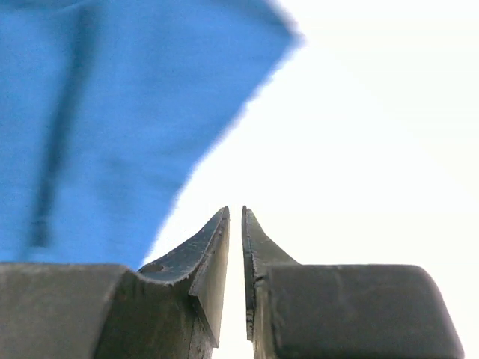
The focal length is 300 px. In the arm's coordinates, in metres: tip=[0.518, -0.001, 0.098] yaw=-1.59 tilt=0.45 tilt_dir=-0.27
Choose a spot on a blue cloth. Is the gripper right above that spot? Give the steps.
Blue cloth: at (120, 90)
Where the gripper would land: (227, 162)
Gap right in the picture ≈ -0.066 m
Gap up in the picture ≈ 0.052 m
Picture right, in the arm's axes = (cos(yaw), sin(yaw)) = (cos(-1.59), sin(-1.59)) = (-0.019, -1.000)
Picture up, in the arm's axes = (-sin(yaw), cos(yaw)) = (1.000, -0.019)
Move = gap right × picture right + gap up × picture up = -0.066 × (-0.019, -1.000) + 0.052 × (1.000, -0.019) = (0.053, 0.065) m
New position = tip + move = (0.518, -0.001) + (0.053, 0.065) = (0.571, 0.064) m
Length of the move = √(0.053² + 0.065²) = 0.084 m
Lined up (within 0.02 m)? 0.084 ≥ 0.02, so no
